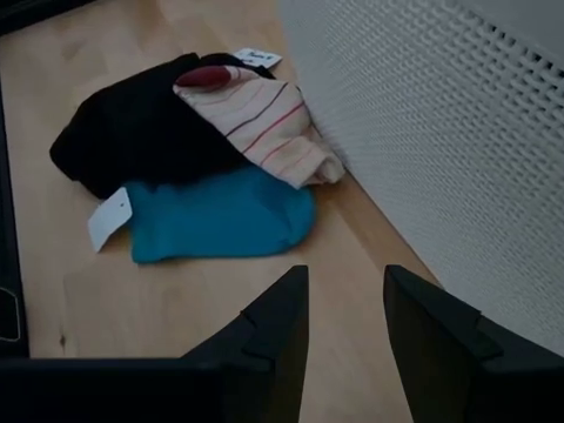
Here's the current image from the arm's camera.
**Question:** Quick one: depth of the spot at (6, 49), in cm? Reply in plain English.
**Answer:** The range from the camera to the spot at (6, 49) is 51.0 cm.

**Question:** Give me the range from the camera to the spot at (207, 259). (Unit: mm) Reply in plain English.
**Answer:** The spot at (207, 259) sits 303 mm from the camera.

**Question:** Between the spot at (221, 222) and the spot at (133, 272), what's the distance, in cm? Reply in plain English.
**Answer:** The distance separating the spot at (221, 222) and the spot at (133, 272) is roughly 7.9 cm.

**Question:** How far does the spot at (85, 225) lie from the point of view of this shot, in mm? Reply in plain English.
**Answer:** The distance between the lens and the spot at (85, 225) is 341 mm.

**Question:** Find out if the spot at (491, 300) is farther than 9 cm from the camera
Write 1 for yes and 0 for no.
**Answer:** 1

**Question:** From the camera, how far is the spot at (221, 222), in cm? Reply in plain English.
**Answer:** From the lens, the spot at (221, 222) is about 31.0 cm away.

